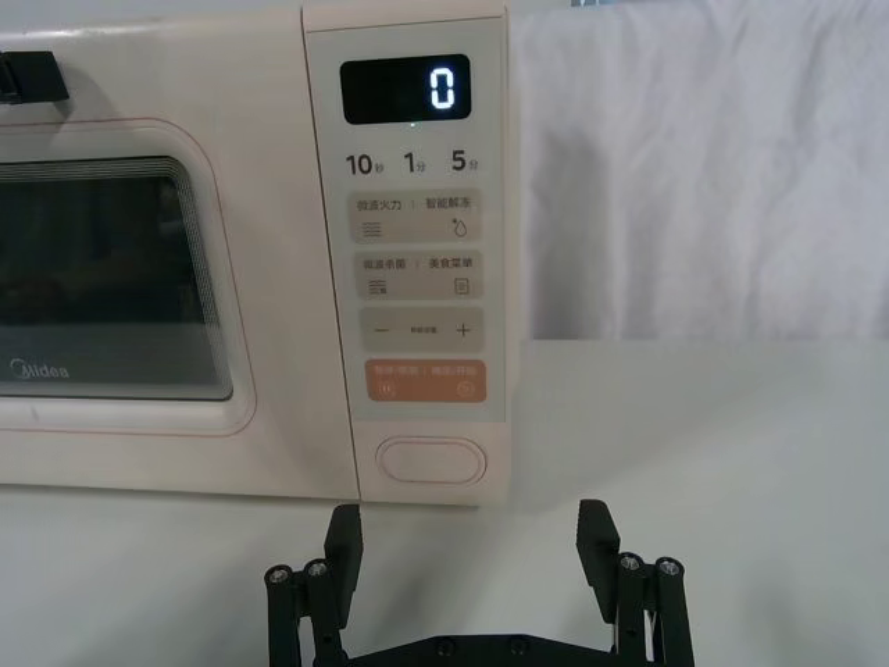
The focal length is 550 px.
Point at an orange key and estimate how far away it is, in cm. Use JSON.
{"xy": [424, 382], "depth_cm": 26.7}
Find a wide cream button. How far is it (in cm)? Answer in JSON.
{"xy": [432, 462], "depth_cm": 28.5}
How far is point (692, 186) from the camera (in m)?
0.554
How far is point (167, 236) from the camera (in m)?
0.261
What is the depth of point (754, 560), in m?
0.269
